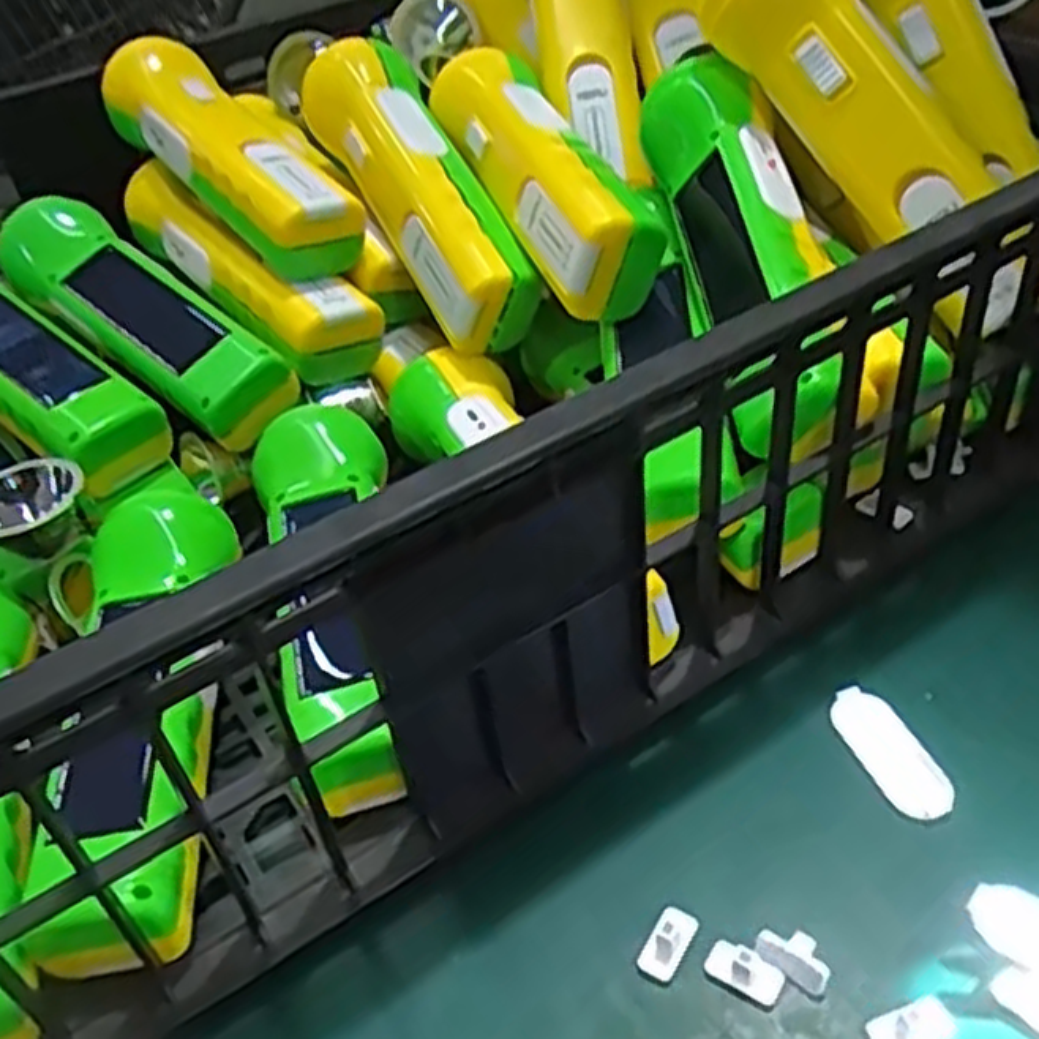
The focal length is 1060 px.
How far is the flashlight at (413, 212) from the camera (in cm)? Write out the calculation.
Endpoints: (329, 45), (511, 348)
Actual size: about 15.5 cm
Size in pixels = sqrt((511 - 329)^2 + (348 - 45)^2) = 353 px
Depth = focal length * actual size / size in pixels = 1060 * 15.5 / 353 = 46.5 cm
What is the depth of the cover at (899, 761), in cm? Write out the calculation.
Endpoints: (838, 690), (941, 818)
Actual size: about 5.2 cm
Size in pixels = sqrt((941 - 838)^2 + (818 - 690)^2) = 164 px
Depth = focal length * actual size / size in pixels = 1060 * 5.2 / 164 = 33.6 cm
